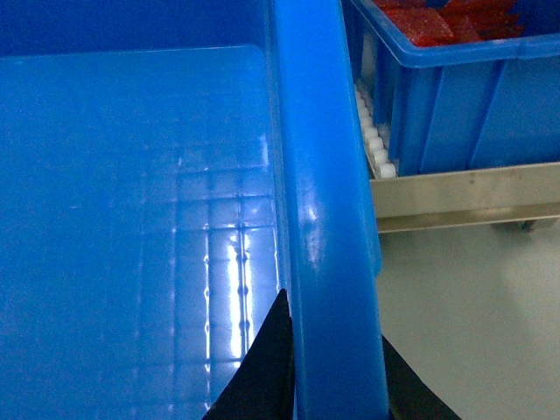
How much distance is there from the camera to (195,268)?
22.3 centimetres

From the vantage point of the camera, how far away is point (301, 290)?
69 millimetres

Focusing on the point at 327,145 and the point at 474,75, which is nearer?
the point at 327,145

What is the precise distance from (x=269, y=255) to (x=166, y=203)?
3.06 inches

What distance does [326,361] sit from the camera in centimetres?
6.5

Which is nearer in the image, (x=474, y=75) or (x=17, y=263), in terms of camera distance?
(x=17, y=263)

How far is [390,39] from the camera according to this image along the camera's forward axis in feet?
1.198

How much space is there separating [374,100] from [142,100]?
1.114 ft

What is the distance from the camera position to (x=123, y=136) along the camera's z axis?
25.6cm

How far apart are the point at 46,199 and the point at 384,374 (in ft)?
0.842

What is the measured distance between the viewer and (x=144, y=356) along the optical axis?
204 millimetres

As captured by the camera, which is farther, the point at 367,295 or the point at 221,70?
the point at 221,70

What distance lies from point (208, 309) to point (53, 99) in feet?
0.652

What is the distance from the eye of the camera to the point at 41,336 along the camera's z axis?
20.8cm

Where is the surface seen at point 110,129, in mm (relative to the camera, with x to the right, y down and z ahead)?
(-129, -65, 258)

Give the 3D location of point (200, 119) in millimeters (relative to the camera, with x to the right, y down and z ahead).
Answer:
(-64, -73, 262)

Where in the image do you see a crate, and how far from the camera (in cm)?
[464, 97], 40.6 cm

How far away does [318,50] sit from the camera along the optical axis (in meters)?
0.082
